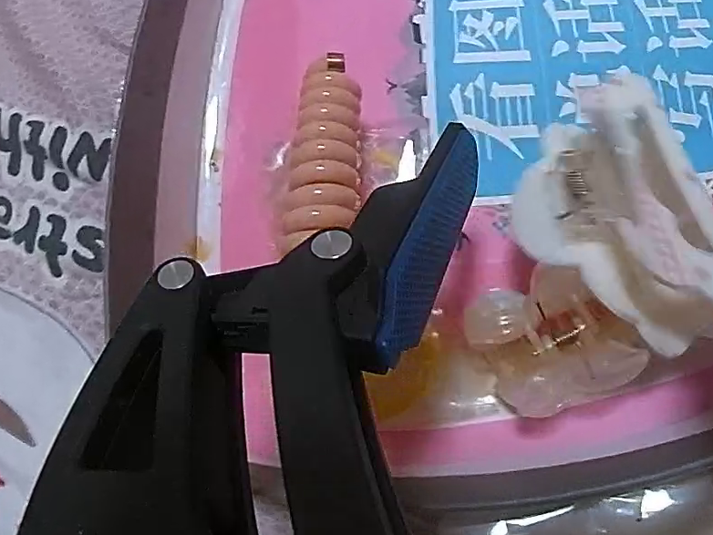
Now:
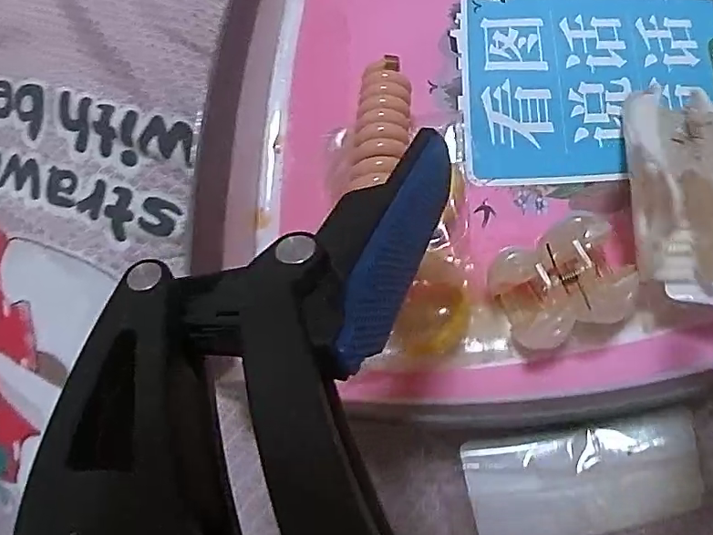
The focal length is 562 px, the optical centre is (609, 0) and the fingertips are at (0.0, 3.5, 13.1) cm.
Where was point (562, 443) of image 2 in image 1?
[561, 520]
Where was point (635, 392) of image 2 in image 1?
[646, 460]
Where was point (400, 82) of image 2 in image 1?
[346, 86]
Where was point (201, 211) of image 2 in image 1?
[119, 245]
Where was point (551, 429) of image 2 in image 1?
[548, 509]
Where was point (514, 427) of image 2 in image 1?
[505, 510]
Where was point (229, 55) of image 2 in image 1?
[150, 58]
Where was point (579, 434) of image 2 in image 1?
[581, 508]
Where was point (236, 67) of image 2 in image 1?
[161, 72]
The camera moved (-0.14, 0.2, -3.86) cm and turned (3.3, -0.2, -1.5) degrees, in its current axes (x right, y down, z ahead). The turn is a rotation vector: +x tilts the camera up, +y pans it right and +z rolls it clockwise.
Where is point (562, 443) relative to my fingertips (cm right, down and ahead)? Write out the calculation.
Match in image 1: (561, 520)
Lens distortion: too large to triangulate
Depth ≈ 12.2 cm
Right of the camera ≈ -1.3 cm
Down from the camera ≈ 12.6 cm
Offset = (right, down, depth) - fingertips = (-1.3, 12.6, 12.2) - (0.0, 3.5, 13.1) = (-1.3, 9.1, -0.9) cm
Between the fingers? no
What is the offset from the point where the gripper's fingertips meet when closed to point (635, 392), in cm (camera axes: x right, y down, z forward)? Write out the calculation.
Match in image 1: (646, 460)
Lens distortion: too large to triangulate
Depth ≈ 12.4 cm
Right of the camera ≈ 0.7 cm
Down from the camera ≈ 10.5 cm
Offset = (right, down, depth) - fingertips = (0.7, 10.5, 12.4) - (0.0, 3.5, 13.1) = (0.7, 7.0, -0.7) cm
Between the fingers? no
